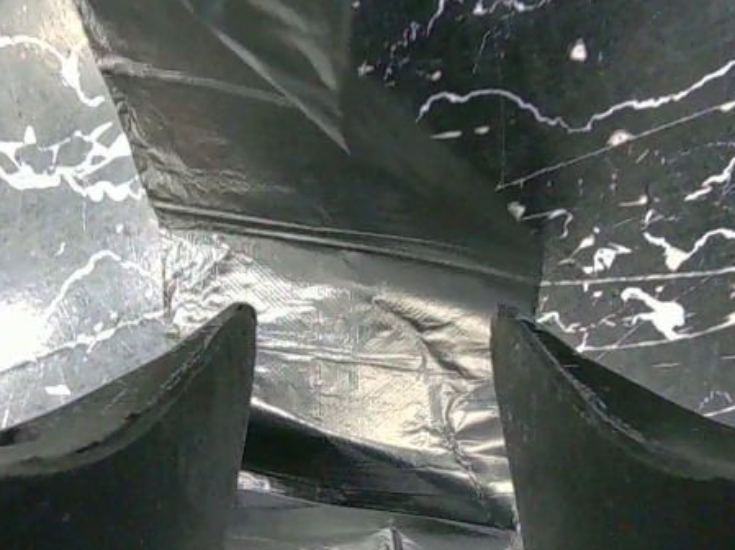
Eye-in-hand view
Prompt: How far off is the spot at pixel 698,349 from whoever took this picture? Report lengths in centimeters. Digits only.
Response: 19.4

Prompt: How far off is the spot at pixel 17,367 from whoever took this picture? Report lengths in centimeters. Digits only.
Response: 22.7

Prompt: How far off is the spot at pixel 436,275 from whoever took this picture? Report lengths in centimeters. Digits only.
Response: 19.8

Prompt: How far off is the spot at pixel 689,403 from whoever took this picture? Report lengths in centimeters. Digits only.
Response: 19.9

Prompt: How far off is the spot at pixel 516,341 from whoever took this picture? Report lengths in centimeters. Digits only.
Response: 12.5

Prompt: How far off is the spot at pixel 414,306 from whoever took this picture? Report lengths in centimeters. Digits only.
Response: 20.1

